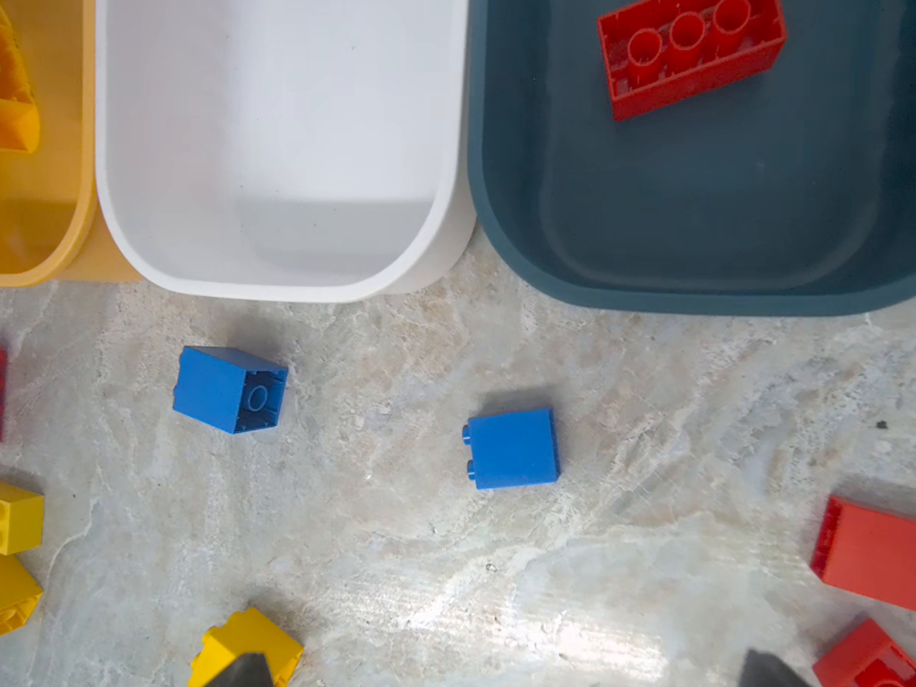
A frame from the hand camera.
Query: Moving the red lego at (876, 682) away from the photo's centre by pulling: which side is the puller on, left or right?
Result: Right
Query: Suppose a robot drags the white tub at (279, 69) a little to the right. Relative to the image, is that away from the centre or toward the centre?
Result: Toward the centre
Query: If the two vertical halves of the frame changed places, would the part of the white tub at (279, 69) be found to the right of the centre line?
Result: Yes
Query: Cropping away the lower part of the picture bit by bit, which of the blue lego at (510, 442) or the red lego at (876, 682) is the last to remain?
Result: The blue lego
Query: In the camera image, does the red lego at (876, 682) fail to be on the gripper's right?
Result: No
